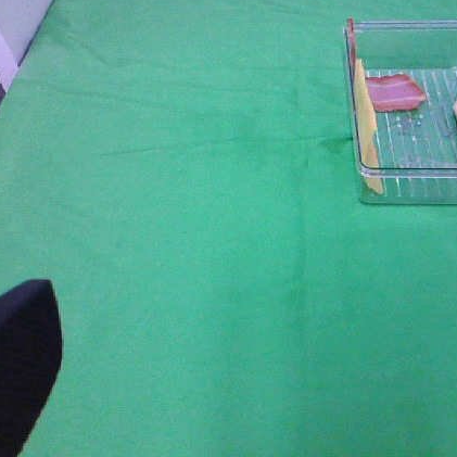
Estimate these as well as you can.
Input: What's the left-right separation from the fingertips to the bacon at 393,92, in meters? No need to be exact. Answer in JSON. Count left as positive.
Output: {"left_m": -0.12}
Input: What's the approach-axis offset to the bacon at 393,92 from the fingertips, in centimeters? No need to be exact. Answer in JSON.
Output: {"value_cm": 41}
